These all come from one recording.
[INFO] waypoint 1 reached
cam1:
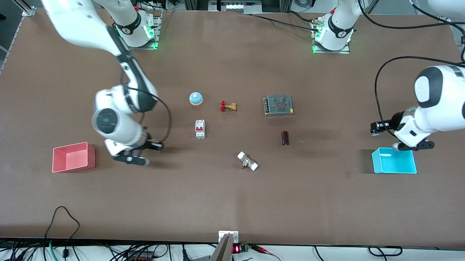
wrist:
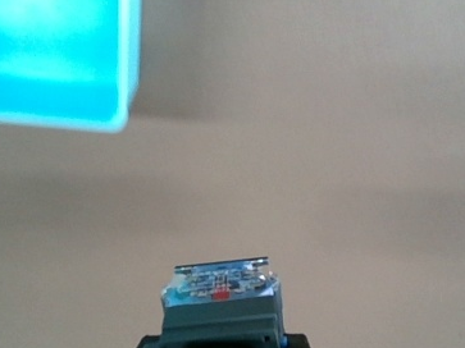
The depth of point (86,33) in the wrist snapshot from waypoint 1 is 30.3 cm.
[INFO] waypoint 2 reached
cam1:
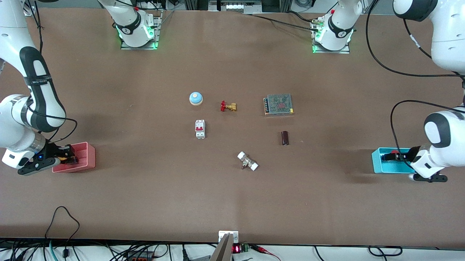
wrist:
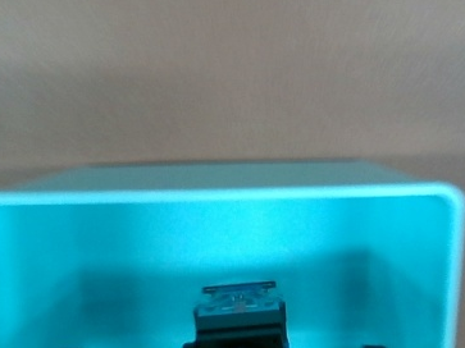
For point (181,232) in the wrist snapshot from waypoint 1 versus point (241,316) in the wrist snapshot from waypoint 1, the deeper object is point (181,232) in the wrist snapshot from waypoint 1.
